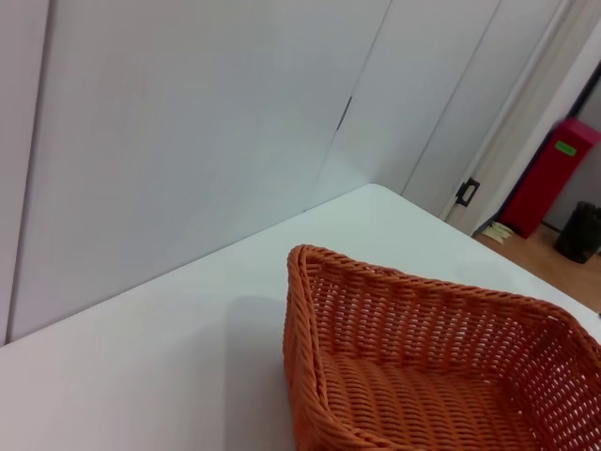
Point (343,87) and the red box at (554,173): which is further from the camera?
Answer: red box at (554,173)
what is distance of point (456,263) to the camera
(in m) Leave out the unit.
Answer: 0.780
What's the distance to point (454,37) from the camera position in m? Leave out the unit.
Answer: 0.883
What is the Euclidean distance between the red box at (554,173) and point (454,37) in m? Leave out the unit.
Answer: 2.384
If I'm looking through this camera, how far away is point (143,215) in m? Leave out the unit.
Answer: 0.459
